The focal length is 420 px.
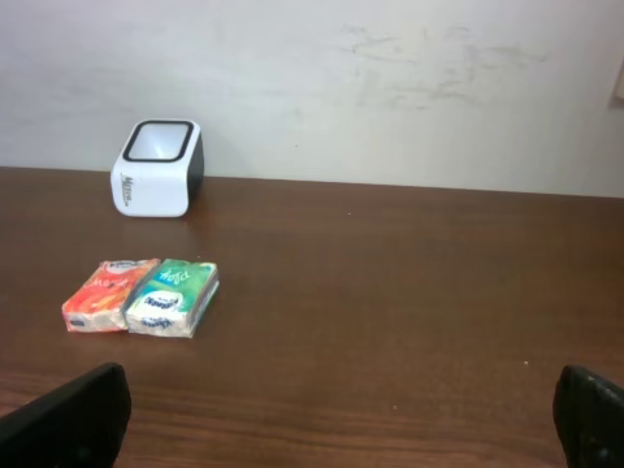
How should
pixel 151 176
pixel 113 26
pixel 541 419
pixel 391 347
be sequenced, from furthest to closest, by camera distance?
pixel 113 26 > pixel 151 176 > pixel 391 347 > pixel 541 419

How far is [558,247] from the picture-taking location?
47.1 cm

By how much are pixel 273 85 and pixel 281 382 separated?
40.9 centimetres

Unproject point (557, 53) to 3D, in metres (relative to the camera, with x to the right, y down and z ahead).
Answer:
(0.310, -0.228, 0.511)

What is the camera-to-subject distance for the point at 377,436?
270 millimetres

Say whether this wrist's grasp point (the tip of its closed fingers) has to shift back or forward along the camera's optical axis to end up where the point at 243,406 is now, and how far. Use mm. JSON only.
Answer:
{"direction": "forward", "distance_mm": 197}

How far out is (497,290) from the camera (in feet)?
1.32

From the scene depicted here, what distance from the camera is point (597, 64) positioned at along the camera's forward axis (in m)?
0.51

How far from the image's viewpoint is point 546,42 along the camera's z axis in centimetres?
50.6

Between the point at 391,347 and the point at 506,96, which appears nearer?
the point at 391,347

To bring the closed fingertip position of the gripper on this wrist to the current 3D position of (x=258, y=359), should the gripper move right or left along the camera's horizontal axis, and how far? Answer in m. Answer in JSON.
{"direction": "left", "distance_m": 0.047}

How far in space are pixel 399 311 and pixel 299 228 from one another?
0.18 m

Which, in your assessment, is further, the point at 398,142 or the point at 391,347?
the point at 398,142

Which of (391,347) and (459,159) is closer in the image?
(391,347)

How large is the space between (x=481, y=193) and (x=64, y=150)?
0.63m

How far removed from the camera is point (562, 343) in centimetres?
34.0

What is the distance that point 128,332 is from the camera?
13.99 inches

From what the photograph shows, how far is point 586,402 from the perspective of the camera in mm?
79

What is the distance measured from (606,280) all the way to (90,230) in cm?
57.2

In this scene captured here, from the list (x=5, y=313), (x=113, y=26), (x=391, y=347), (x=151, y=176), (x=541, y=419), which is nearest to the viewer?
(x=541, y=419)

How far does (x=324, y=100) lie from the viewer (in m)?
0.58

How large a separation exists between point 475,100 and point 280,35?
0.27 m

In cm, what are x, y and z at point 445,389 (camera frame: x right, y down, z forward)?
(9.7, 11.3, 30.2)

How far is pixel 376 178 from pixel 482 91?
186mm

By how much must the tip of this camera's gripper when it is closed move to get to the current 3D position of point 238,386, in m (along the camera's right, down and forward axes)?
(-0.058, 0.075, 0.212)

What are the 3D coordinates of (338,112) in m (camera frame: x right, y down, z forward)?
(0.038, -0.168, 0.581)

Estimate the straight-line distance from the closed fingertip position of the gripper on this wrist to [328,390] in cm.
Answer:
22.1
